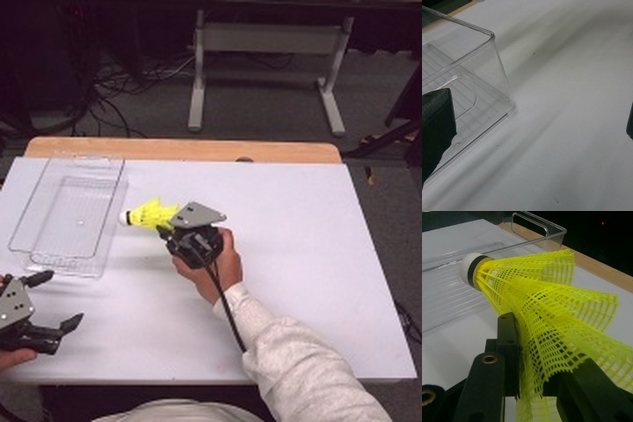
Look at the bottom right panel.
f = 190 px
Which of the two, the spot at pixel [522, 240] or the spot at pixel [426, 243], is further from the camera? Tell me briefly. The spot at pixel [522, 240] sits farther back.
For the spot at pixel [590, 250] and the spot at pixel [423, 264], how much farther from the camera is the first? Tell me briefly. I'd say 150.3cm.
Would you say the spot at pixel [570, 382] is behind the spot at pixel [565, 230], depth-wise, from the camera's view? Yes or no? no
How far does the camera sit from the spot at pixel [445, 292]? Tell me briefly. The camera is 19.4cm from the spot at pixel [445, 292].
